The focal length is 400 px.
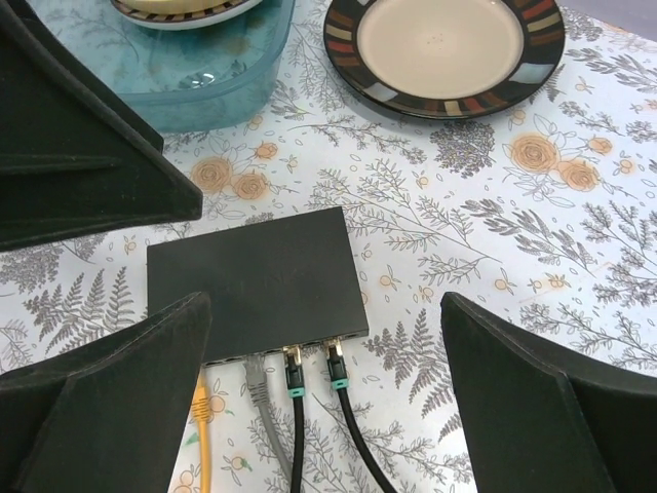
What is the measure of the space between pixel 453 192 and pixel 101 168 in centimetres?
27.9

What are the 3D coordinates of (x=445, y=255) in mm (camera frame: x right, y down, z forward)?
(93, 3, 323)

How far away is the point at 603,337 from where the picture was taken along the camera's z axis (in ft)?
0.950

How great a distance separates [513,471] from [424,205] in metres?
0.268

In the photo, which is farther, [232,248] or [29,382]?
[232,248]

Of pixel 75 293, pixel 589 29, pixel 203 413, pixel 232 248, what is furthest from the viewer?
pixel 589 29

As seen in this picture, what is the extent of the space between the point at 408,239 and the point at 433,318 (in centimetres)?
6.7

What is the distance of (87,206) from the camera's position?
13.5 centimetres

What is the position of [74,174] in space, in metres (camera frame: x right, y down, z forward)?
(-0.082, -0.025, 0.129)

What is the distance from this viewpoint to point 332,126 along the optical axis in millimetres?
379

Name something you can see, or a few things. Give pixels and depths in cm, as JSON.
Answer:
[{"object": "switch", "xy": [257, 279], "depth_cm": 30.1}, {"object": "plug", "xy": [202, 407], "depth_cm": 28.3}]

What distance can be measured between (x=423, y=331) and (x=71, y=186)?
245 millimetres

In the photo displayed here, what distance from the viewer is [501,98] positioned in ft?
1.139

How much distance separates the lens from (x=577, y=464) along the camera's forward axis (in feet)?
0.224

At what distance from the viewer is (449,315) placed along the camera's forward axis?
0.139 metres

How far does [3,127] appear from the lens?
0.113 meters

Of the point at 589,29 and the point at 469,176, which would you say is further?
the point at 589,29

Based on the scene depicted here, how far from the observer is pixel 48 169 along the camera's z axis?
121mm
